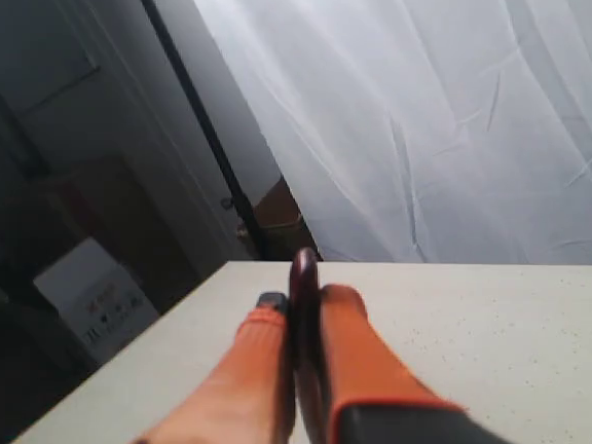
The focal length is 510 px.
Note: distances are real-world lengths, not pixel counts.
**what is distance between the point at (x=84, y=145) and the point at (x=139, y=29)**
59.7 cm

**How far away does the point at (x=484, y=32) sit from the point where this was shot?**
51.0 cm

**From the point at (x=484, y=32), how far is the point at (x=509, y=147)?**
13.1 cm

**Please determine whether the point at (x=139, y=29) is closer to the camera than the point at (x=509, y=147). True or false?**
false

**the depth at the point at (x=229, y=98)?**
111.1 cm

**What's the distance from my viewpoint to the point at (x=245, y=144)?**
115.7 cm

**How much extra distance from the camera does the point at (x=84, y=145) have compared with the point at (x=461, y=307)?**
122.2 cm

